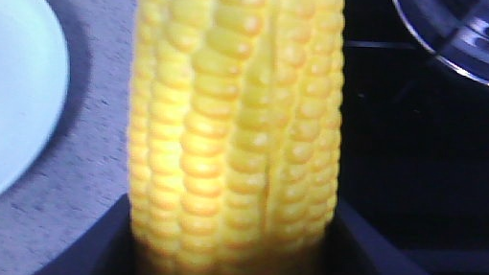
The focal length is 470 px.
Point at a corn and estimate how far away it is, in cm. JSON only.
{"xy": [237, 69], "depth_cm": 8.3}
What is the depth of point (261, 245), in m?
0.090
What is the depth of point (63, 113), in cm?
32.8
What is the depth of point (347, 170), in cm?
31.1
